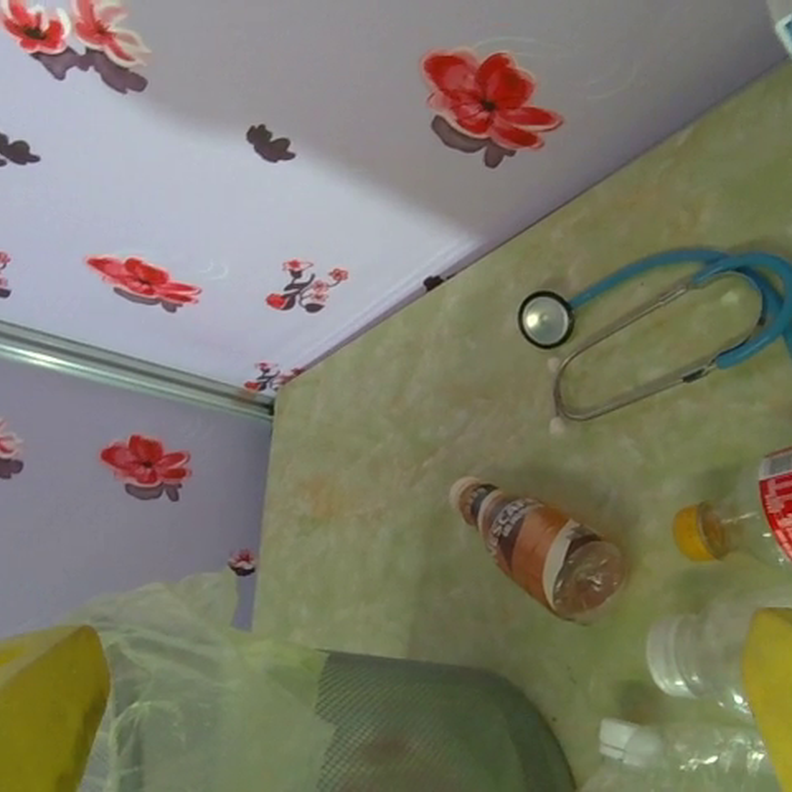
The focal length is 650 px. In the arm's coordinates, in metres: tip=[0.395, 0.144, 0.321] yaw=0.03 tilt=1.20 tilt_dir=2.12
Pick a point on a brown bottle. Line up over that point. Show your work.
Brown bottle: pixel (546, 555)
Where the gripper would land: right of the image
Error right in the image ~ -0.176 m
Error up in the image ~ 0.089 m
Image right, in the arm's axes = (cos(yaw), sin(yaw)) = (cos(0.03), sin(0.03)) = (1.000, 0.030)
Image up, in the arm's axes = (-sin(yaw), cos(yaw)) = (-0.030, 1.000)
Move = error right * image right + error up * image up = -0.176 * (1.000, 0.030) + 0.089 * (-0.030, 1.000) = (-0.179, 0.084) m
New position = tip + move = (0.395, 0.144) + (-0.179, 0.084) = (0.216, 0.228) m
Distance to move = sqrt((-0.179)**2 + 0.084**2) = 0.198 m
Lined up before moving (within 0.02 m)? 0.198 >= 0.02, so no
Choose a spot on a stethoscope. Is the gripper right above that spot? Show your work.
Stethoscope: pixel (782, 269)
Where the gripper would land: right of the image
Error right in the image ~ -0.017 m
Error up in the image ~ 0.225 m
Image right, in the arm's axes = (cos(yaw), sin(yaw)) = (cos(0.03), sin(0.03)) = (1.000, 0.030)
Image up, in the arm's axes = (-sin(yaw), cos(yaw)) = (-0.030, 1.000)
Move = error right * image right + error up * image up = -0.017 * (1.000, 0.030) + 0.225 * (-0.030, 1.000) = (-0.024, 0.224) m
New position = tip + move = (0.395, 0.144) + (-0.024, 0.224) = (0.371, 0.368) m
Distance to move = sqrt((-0.024)**2 + 0.224**2) = 0.225 m
Lined up (within 0.02 m)? 0.225 >= 0.02, so no
